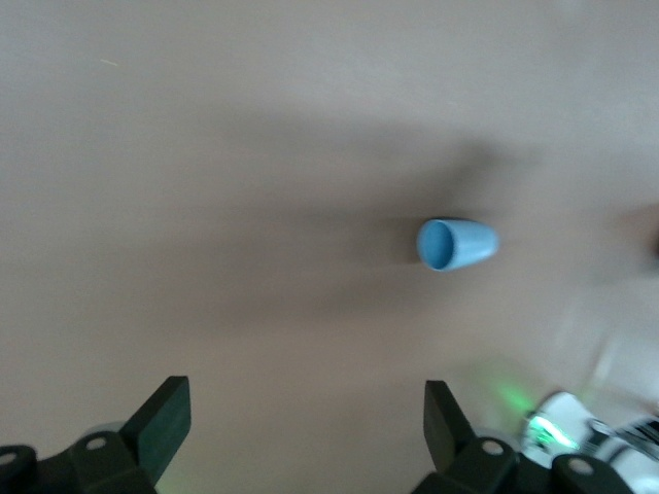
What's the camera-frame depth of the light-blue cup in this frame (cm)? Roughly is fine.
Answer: About 63 centimetres.
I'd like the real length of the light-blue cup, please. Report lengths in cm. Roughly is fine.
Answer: About 13 centimetres.
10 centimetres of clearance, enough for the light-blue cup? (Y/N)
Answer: Y.
